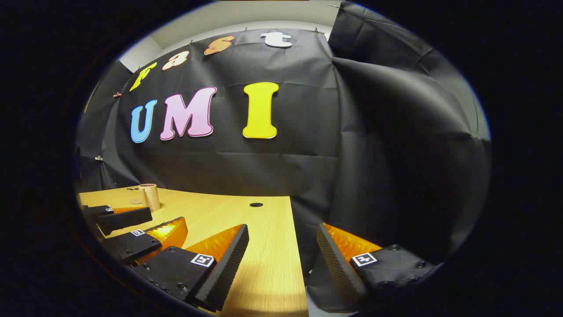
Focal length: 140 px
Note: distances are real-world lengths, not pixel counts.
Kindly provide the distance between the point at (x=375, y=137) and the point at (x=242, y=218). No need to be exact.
roughly 0.57 m

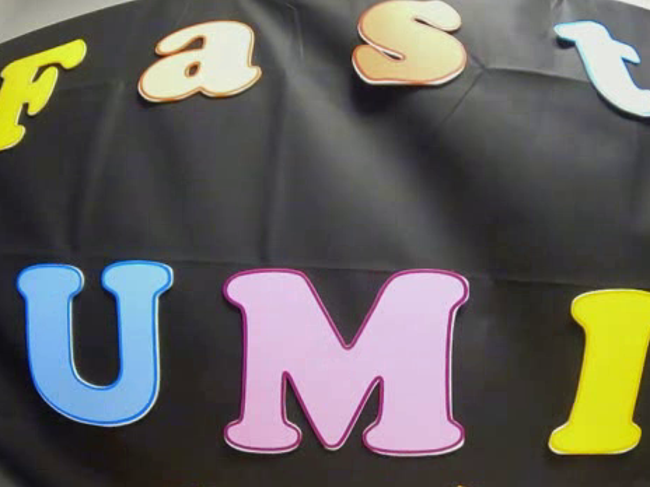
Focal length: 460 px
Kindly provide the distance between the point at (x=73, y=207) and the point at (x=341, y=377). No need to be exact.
roughly 0.55 m

